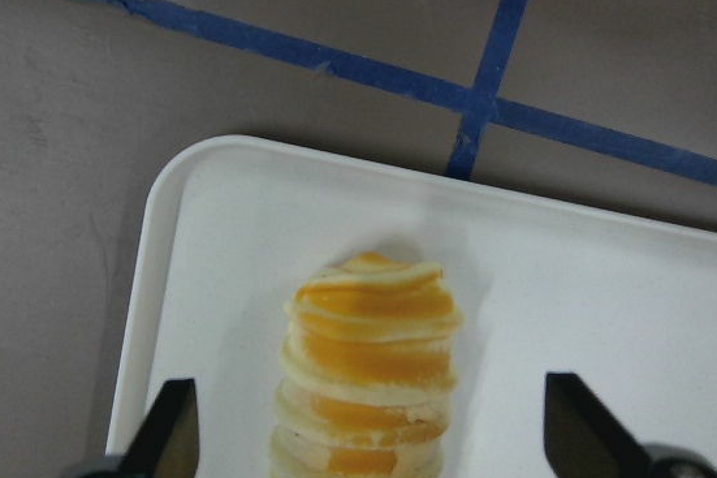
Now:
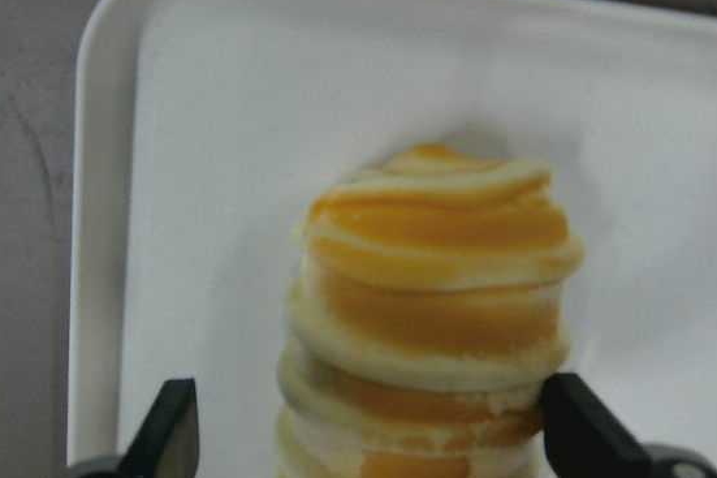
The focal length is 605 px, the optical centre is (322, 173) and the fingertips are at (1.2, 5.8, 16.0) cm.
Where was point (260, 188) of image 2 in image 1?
[256, 281]
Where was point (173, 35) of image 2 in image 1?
[206, 184]
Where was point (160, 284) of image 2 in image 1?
[183, 345]
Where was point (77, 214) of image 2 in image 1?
[134, 298]
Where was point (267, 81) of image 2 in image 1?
[265, 215]
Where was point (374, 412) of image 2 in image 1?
[336, 420]
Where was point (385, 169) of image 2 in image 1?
[342, 269]
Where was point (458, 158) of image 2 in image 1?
[386, 262]
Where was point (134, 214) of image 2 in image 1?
[168, 298]
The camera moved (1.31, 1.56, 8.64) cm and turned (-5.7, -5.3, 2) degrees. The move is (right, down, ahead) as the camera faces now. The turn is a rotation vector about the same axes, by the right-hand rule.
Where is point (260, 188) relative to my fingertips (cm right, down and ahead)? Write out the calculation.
In image 1: (256, 281)
Lens distortion: small
Without the rotation = (256, 281) rotated by (5.7, 5.3, -2) degrees = (315, 221)
Parallax in x = 315 − 260 = 55 px
Pixels from centre = 315 − 322 = -7 px
Depth = (focal length × move right − pixels from centre × move ahead) / parallax = (605 × 1.31 − (-7) × 8.64) / 55 = (792.55 − (-60.48)) / 55 = 853.03 / 55 = 15.5 cm
Right of the camera = (x − centre x) × depth / focal length = (260 − 322) × 15.5 / 605 = -1.6 cm
Down from the camera = (y − centre y) × depth / focal length = (188 − 173) × 15.5 / 605 = 0.4 cm
Offset = (right, down, depth) − fingertips = (-1.6, 0.4, 15.5) − (1.2, 5.8, 16.0) = (-2.8, -5.4, -0.5) cm
Between the fingers? no
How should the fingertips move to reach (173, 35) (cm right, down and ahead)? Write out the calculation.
In image 1: (206, 184)
Lens distortion: small
Without the rotation = (206, 184) rotated by (5.7, 5.3, -2) degrees = (262, 127)
Parallax in y = 127 − 35 = 92 px
Pixels from centre = 127 − 173 = -46 px
Depth = (focal length × move down − pixels from centre × move ahead) / parallax = (605 × 1.56 − (-46) × 8.64) / 92 = (943.8 − (-397.44)) / 92 = 1341.24 / 92 = 14.6 cm
Right of the camera = (x − centre x) × depth / focal length = (173 − 322) × 14.6 / 605 = -3.6 cm
Down from the camera = (y − centre y) × depth / focal length = (35 − 173) × 14.6 / 605 = -3.3 cm
Offset = (right, down, depth) − fingertips = (-3.6, -3.3, 14.6) − (1.2, 5.8, 16.0) = (-4.8, -9.1, -1.4) cm
Between the fingers? no
